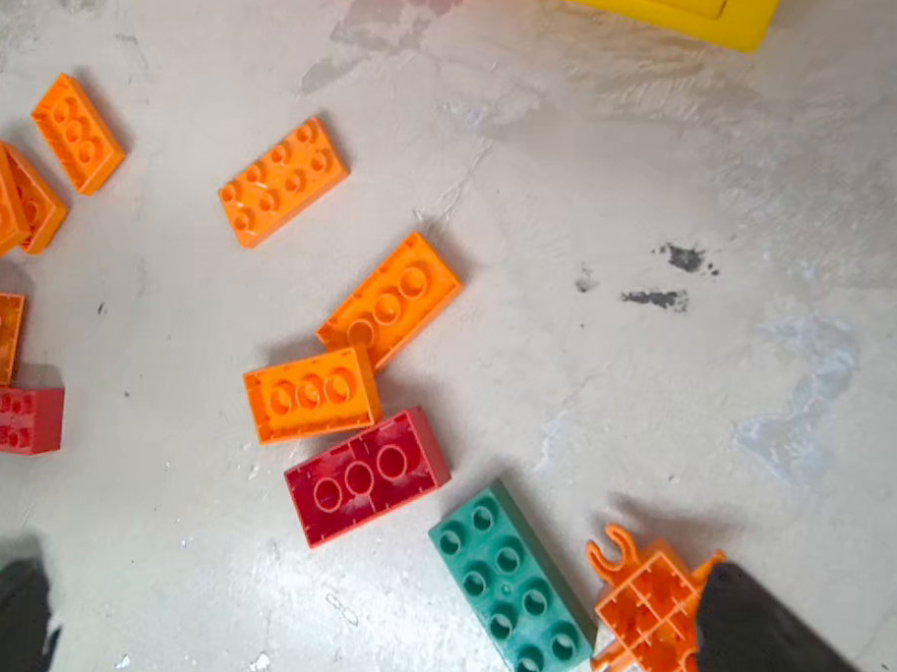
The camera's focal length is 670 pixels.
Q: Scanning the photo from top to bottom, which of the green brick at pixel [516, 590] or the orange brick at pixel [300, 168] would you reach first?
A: the orange brick
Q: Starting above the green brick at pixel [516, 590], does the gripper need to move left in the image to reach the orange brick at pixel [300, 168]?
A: yes
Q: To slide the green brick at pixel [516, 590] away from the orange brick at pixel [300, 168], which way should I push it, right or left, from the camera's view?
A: right
